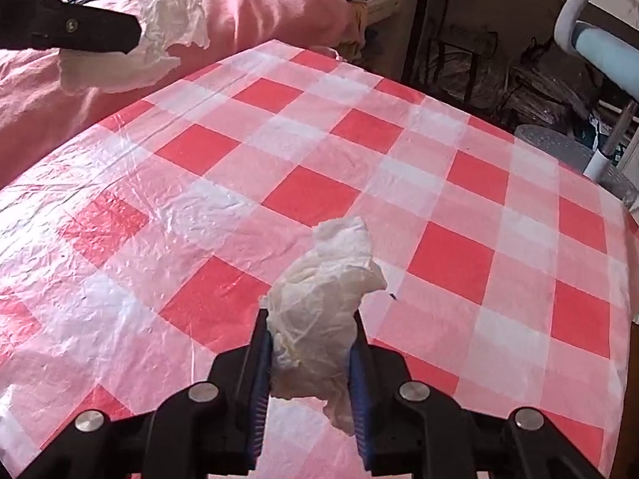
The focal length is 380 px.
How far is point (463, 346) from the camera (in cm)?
19.8
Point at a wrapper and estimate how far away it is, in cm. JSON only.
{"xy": [169, 5], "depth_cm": 13.8}
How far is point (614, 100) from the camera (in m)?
1.001
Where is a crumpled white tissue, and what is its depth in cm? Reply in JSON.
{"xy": [324, 303], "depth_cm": 9.8}
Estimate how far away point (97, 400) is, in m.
0.159
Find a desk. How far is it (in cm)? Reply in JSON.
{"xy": [461, 261], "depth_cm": 24.1}
